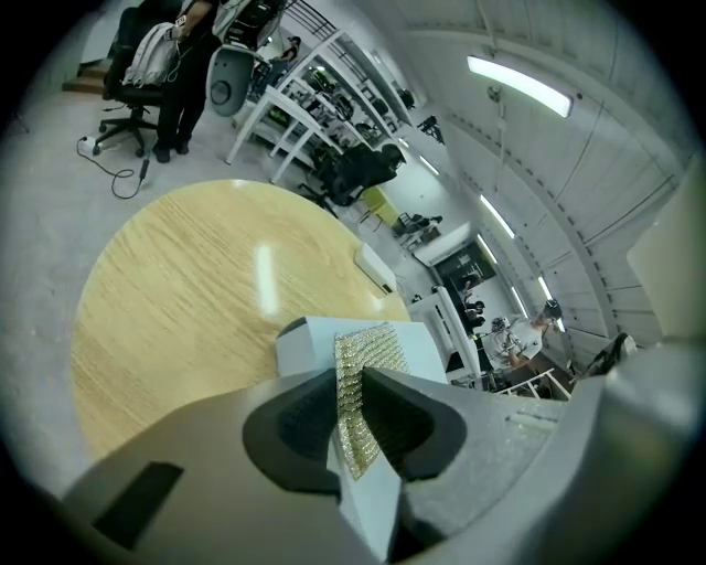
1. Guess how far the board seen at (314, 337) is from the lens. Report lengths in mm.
126 mm
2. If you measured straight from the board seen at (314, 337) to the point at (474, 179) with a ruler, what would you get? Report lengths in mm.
5674 mm
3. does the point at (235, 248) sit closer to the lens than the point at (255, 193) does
Yes
